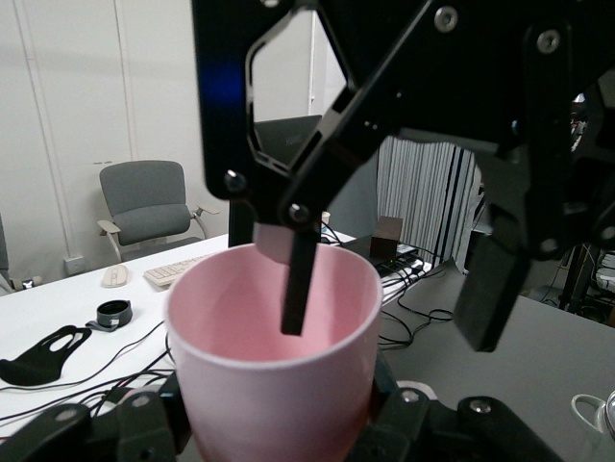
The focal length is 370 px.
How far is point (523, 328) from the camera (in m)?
0.916
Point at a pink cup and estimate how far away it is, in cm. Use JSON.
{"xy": [272, 397], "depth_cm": 9.2}
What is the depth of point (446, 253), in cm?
119.3
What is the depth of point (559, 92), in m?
0.100
